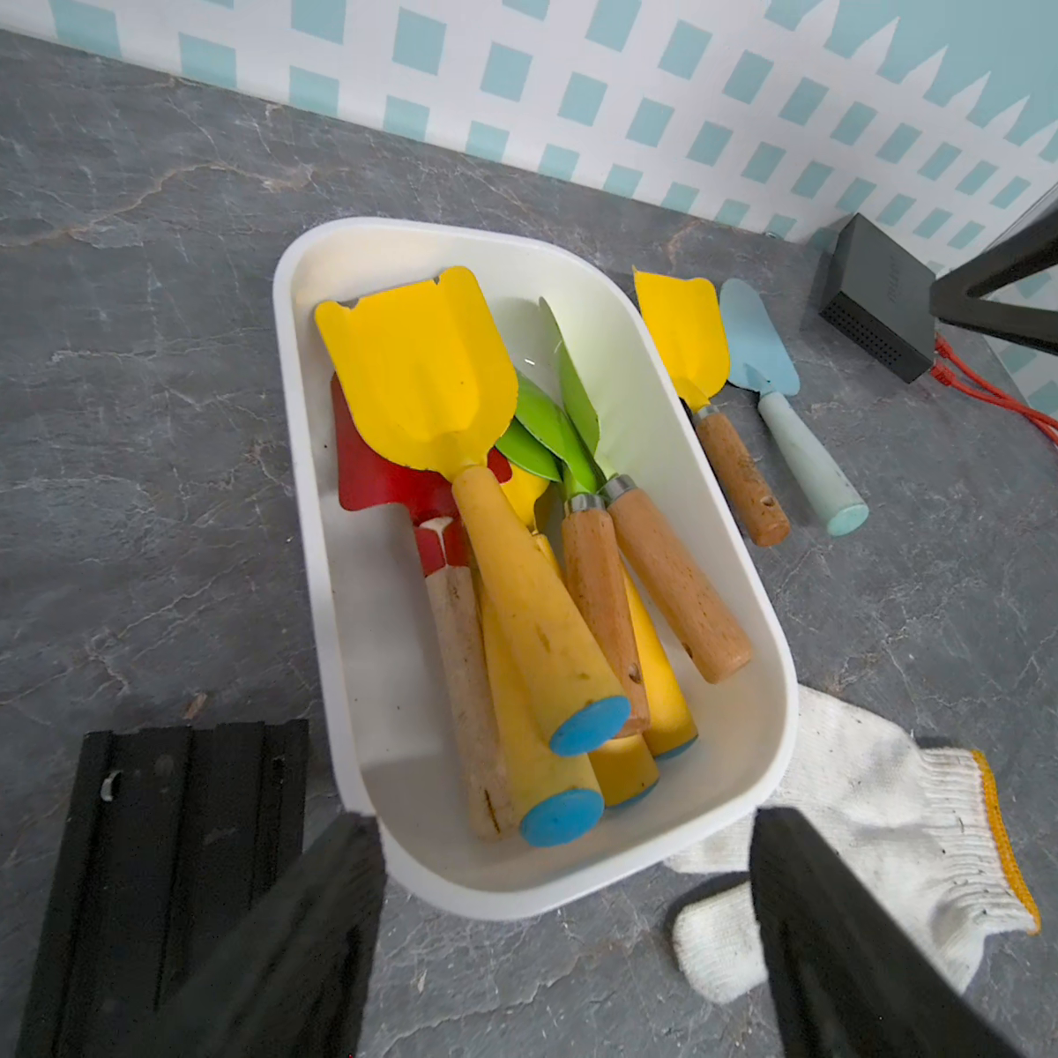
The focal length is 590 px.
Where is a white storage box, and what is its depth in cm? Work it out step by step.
Pixel: (383, 677)
Endpoints: (498, 234), (586, 893)
Size in pixels = √((586 - 498)² + (893 - 234)²) = 665 px
Physical size ≈ 24.5 cm
Depth = focal length × physical size / size in pixels = 590 × 24.5 / 665 = 21.7 cm
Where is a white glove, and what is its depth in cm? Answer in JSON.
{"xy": [899, 806], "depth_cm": 28.2}
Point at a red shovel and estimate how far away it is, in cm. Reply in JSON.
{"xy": [376, 482], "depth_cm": 23.0}
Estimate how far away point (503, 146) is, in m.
0.451
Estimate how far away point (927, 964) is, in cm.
6.4
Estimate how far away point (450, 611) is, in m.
0.216
